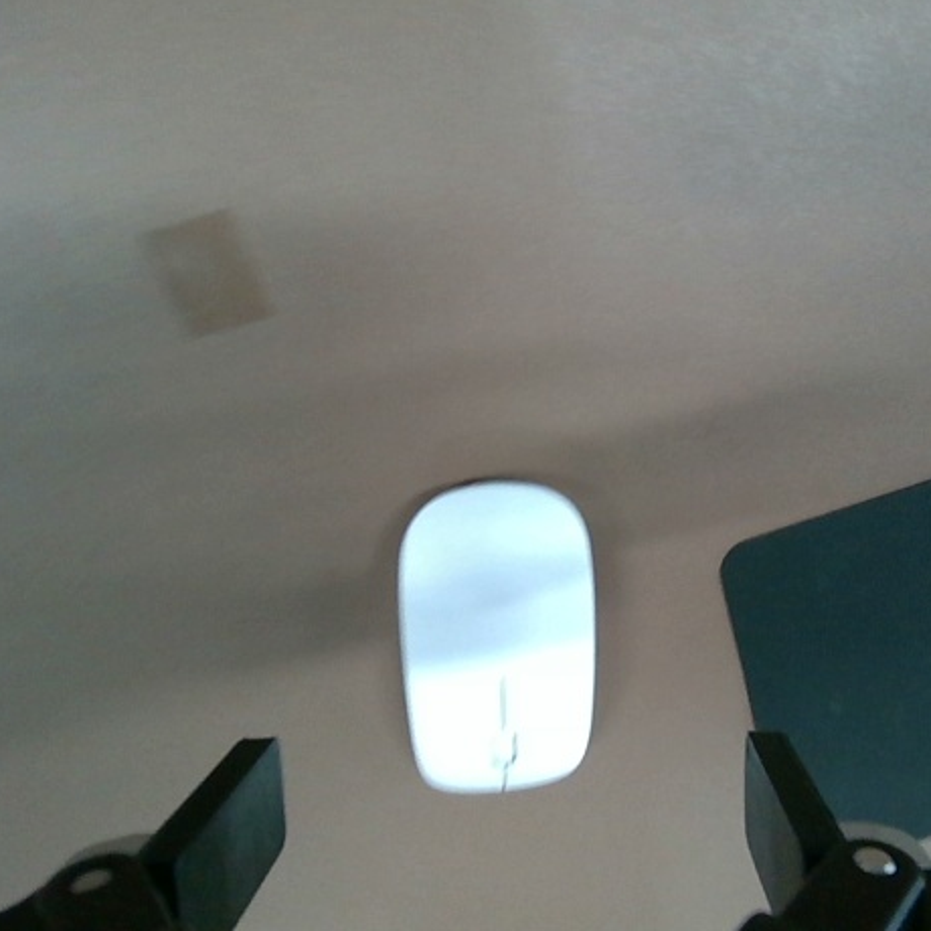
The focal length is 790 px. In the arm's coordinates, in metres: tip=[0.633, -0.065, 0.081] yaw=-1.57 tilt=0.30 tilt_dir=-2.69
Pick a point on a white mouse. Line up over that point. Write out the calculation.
White mouse: pixel (494, 555)
Where the gripper would land: (496, 563)
Gap right in the image ≈ 0.000 m
Gap up in the image ≈ 0.002 m
Image right, in the arm's axes = (cos(yaw), sin(yaw)) = (cos(-1.57), sin(-1.57)) = (0.001, -1.000)
Image up, in the arm's axes = (-sin(yaw), cos(yaw)) = (1.000, 0.001)
Move = gap right × image right + gap up × image up = 0.000 × (0.001, -1.000) + 0.002 × (1.000, 0.001) = (0.002, 0.000) m
New position = tip + move = (0.633, -0.065) + (0.002, 0.000) = (0.635, -0.065) m
Distance to move = √(0.002² + 0.000²) = 0.002 m
Lined up already (within 0.02 m)? 0.002 < 0.02, so yes
